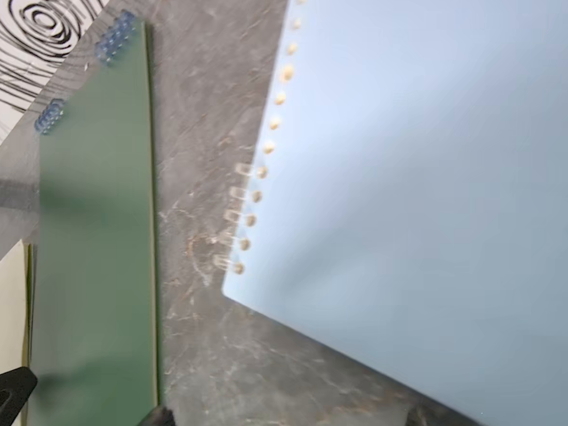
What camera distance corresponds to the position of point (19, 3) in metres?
0.338

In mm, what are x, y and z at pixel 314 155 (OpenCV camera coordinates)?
(12, -21, 130)

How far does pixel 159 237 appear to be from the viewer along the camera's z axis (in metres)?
0.191

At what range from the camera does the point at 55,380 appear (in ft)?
0.793

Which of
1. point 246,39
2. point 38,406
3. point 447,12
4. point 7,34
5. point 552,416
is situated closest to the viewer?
point 552,416

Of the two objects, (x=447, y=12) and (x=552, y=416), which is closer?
(x=552, y=416)

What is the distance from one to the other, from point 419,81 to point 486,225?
0.050 meters

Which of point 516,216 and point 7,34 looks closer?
point 516,216

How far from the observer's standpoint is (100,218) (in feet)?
0.776

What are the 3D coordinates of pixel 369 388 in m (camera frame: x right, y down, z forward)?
(0.028, 0.054, 0.102)

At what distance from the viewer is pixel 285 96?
145mm

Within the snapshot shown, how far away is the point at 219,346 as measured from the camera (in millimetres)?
146

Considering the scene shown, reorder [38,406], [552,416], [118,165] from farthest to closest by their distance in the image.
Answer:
[38,406], [118,165], [552,416]

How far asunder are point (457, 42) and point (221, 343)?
142mm

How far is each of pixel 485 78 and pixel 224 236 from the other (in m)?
0.117

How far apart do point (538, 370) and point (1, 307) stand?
17.56 inches

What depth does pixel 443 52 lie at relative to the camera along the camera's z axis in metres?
0.107

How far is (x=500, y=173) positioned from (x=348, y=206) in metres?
0.047

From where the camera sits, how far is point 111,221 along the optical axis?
226 mm

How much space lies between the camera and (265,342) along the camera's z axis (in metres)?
0.131

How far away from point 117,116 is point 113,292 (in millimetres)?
118

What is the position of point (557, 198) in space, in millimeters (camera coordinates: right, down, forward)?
(71, -3, 82)

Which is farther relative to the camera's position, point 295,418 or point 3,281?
point 3,281
